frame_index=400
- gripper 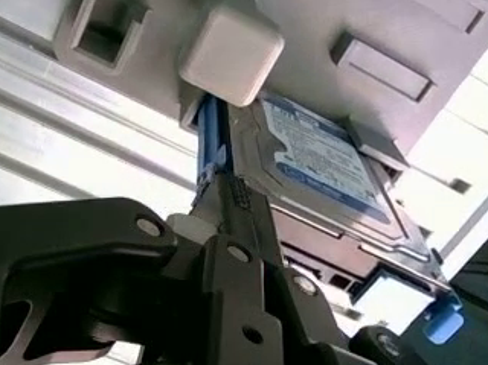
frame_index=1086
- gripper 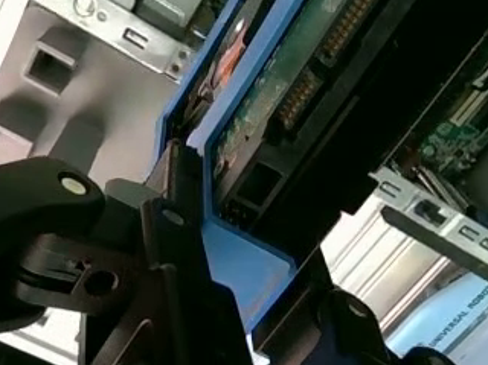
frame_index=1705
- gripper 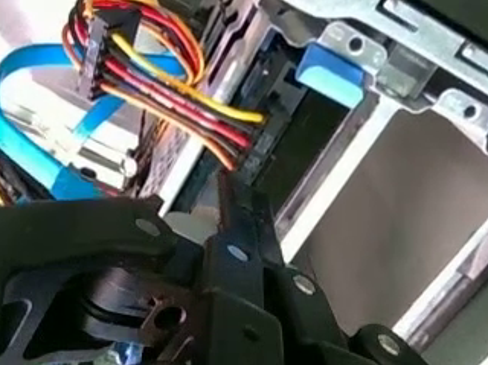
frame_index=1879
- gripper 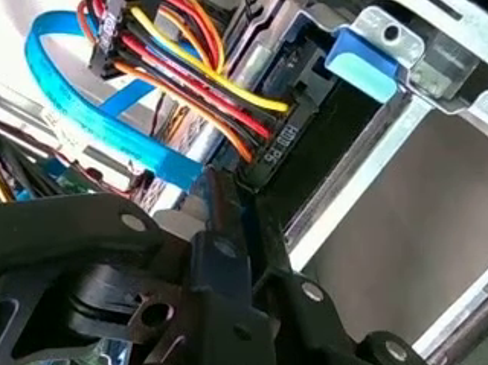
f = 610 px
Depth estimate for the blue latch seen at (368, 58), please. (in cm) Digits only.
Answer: 14.0
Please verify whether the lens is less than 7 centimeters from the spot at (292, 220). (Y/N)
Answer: N
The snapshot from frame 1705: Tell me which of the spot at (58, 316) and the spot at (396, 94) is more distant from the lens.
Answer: spot at (396, 94)
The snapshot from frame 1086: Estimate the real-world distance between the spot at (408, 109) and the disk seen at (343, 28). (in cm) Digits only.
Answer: 2.1
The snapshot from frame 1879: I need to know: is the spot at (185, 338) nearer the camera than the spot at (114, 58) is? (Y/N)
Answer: Y
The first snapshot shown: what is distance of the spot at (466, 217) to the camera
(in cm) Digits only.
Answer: 41.6
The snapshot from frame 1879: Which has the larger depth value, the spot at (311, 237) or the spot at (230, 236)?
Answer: spot at (311, 237)
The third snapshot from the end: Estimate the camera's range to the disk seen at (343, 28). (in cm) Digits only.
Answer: 13.0
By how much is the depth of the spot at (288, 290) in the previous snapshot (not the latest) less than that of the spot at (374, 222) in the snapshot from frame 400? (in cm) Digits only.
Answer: 13.2
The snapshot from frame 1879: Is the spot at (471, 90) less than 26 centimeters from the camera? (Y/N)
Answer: Y
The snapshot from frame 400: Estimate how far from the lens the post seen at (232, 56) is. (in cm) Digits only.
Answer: 20.9
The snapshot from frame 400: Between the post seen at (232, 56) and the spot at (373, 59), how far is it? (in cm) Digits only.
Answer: 15.8
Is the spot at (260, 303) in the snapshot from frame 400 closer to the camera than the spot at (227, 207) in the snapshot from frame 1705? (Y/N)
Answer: Y
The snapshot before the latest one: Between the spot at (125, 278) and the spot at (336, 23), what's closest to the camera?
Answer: spot at (125, 278)
